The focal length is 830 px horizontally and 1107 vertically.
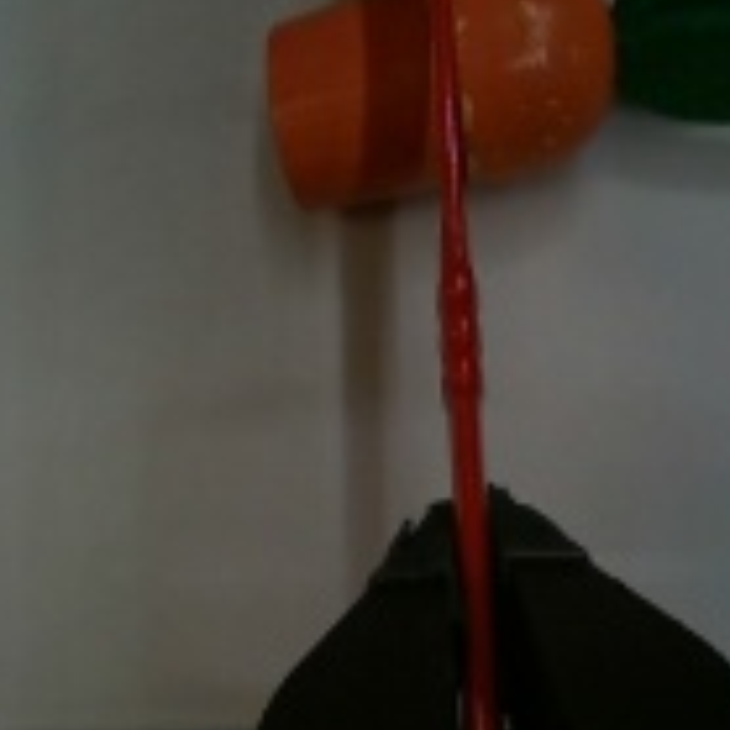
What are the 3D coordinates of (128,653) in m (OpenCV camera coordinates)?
(-0.060, 0.055, 0.210)

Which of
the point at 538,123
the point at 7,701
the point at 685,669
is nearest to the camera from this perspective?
the point at 685,669

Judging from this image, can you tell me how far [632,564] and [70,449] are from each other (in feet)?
0.471

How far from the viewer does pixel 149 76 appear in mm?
227

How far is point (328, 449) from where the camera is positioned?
0.677ft

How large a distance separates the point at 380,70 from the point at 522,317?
0.056 m

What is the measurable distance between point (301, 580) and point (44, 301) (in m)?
0.089

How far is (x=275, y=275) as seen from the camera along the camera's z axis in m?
0.214

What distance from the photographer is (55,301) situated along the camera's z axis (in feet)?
0.738

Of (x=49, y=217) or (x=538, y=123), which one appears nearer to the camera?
(x=538, y=123)

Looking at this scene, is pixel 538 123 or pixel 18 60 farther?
pixel 18 60

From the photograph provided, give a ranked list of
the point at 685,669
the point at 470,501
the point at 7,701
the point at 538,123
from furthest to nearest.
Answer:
the point at 7,701 → the point at 538,123 → the point at 470,501 → the point at 685,669

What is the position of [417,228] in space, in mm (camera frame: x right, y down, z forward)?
(13, -25, 209)

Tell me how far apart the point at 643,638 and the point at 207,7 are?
0.180 meters

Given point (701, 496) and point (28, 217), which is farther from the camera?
point (28, 217)

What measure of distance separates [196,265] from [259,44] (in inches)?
1.82

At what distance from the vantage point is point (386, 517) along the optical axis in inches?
7.95

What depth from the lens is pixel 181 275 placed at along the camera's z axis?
0.219 meters

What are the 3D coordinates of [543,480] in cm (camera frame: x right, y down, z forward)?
(4.3, 2.1, 19.6)

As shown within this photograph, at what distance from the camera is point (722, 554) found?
7.33 inches

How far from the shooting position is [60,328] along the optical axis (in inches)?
8.81

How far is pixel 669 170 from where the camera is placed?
7.84 inches

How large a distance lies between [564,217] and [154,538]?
0.119 meters
